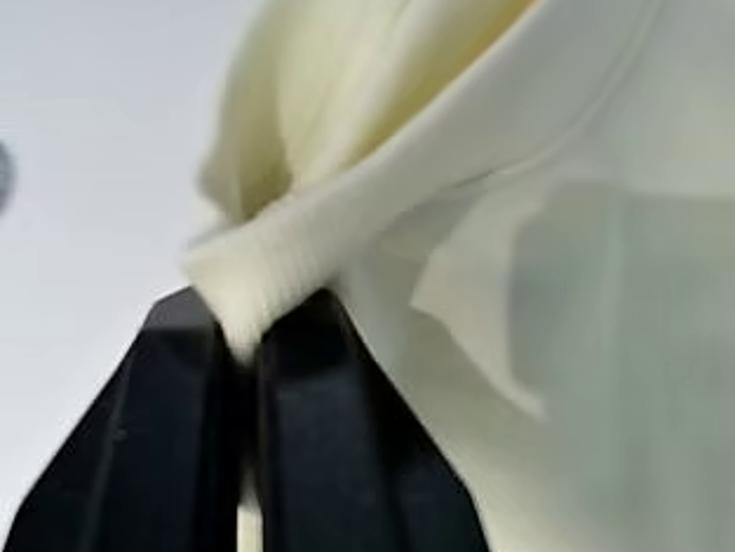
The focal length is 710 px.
From the lens, the spot at pixel column 27, row 254 is about 11.1 inches away.
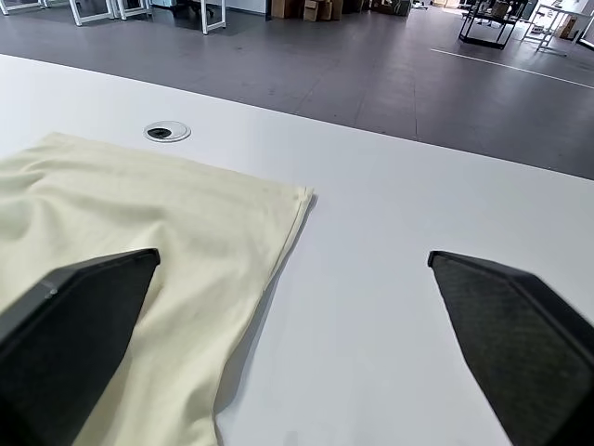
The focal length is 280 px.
From the lens, the spot at pixel column 586, row 202 is about 14.4 inches away.
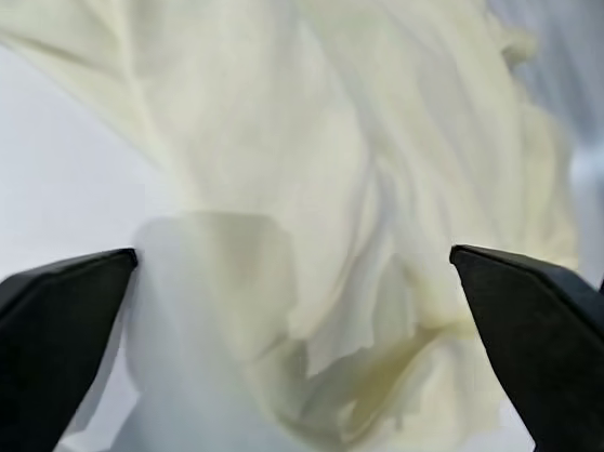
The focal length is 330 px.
From the lens, the spot at pixel column 523, row 213 is about 8.4 inches away.
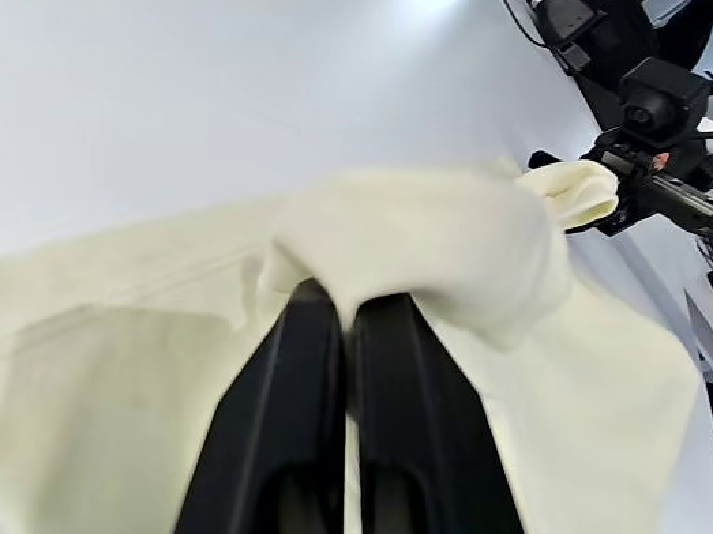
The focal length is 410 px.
From the lens, the spot at pixel column 633, row 142 is about 11.5 inches away.
